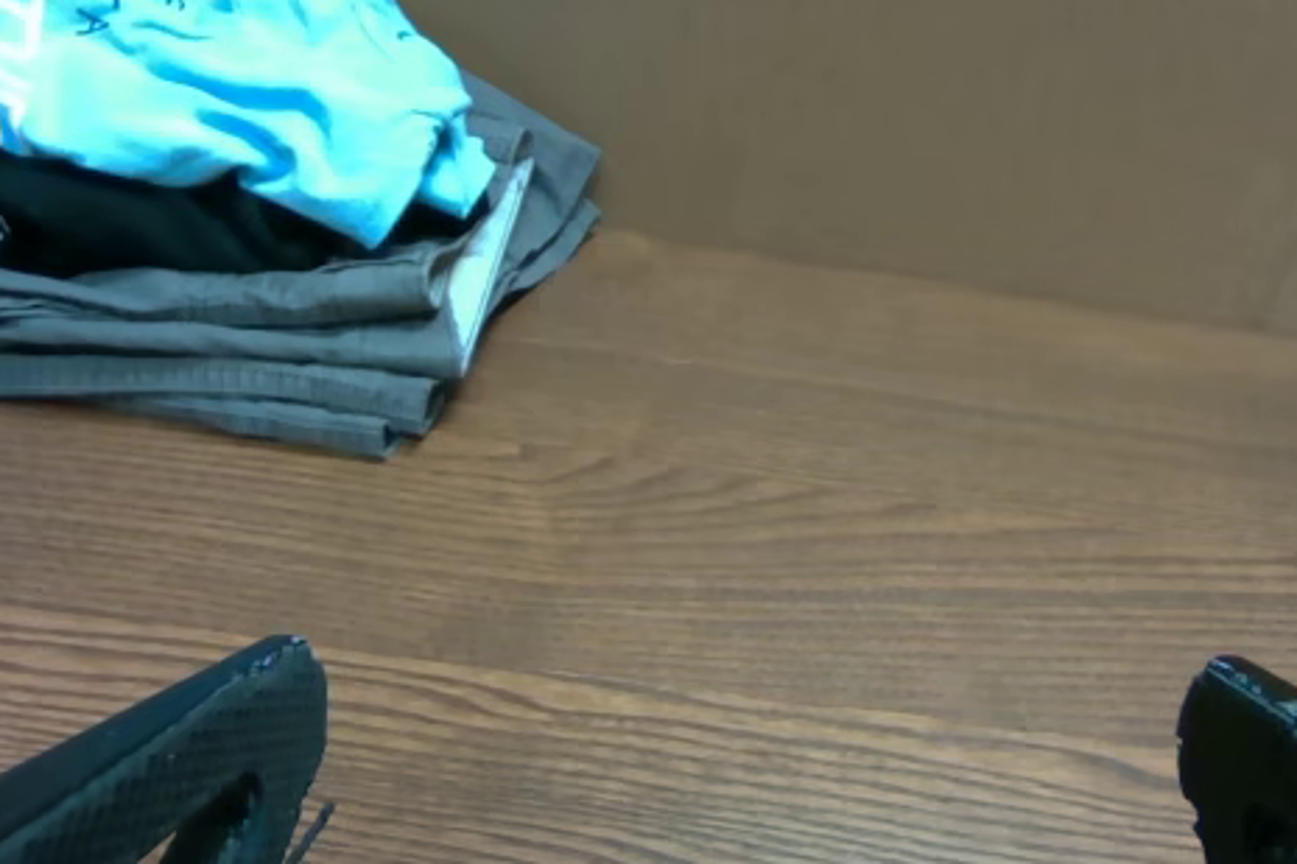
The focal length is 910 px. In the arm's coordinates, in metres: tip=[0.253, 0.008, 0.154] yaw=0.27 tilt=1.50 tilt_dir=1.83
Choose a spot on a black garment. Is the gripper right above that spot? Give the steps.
Black garment: at (60, 222)
Spot straight below the gripper: below the picture
Gap right in the picture ~ -0.258 m
Gap up in the picture ~ 0.261 m
Picture right, in the arm's axes = (cos(yaw), sin(yaw)) = (cos(0.27), sin(0.27)) = (0.964, 0.267)
Picture up, in the arm's axes = (-sin(yaw), cos(yaw)) = (-0.267, 0.964)
Move = gap right * picture right + gap up * picture up = -0.258 * (0.964, 0.267) + 0.261 * (-0.267, 0.964) = (-0.318, 0.183) m
Goal = tip + move = (0.253, 0.008) + (-0.318, 0.183) = (-0.065, 0.191) m
Distance to move = sqrt((-0.318)**2 + 0.183**2) = 0.367 m
Lined up (within 0.02 m)? 0.367 >= 0.02, so no
